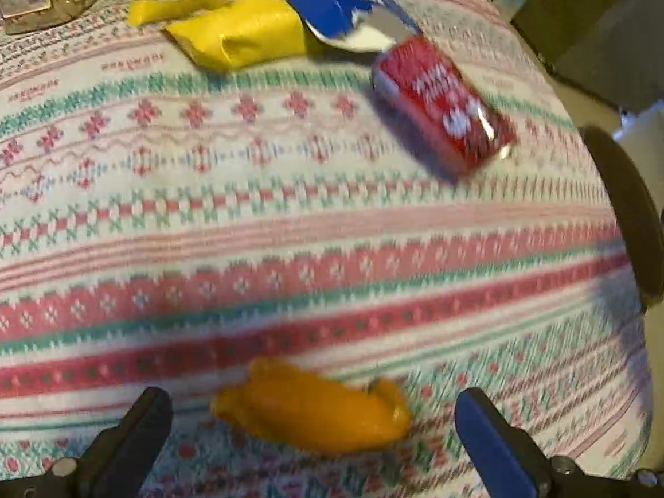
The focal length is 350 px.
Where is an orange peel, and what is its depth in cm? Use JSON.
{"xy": [313, 414], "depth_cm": 11.7}
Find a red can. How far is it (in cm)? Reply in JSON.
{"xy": [442, 106], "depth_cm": 15.0}
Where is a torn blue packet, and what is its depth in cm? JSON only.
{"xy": [345, 11], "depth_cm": 16.1}
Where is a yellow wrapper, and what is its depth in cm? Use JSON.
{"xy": [236, 31], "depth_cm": 15.5}
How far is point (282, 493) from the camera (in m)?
0.127
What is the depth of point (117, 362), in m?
0.123
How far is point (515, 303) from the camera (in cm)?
17.6
